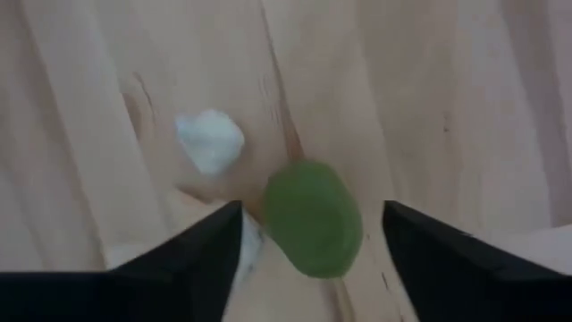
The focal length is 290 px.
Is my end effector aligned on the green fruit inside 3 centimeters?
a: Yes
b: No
a: Yes
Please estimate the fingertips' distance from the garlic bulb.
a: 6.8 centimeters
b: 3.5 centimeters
a: 6.8 centimeters
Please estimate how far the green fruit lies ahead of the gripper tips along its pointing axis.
1.9 centimeters
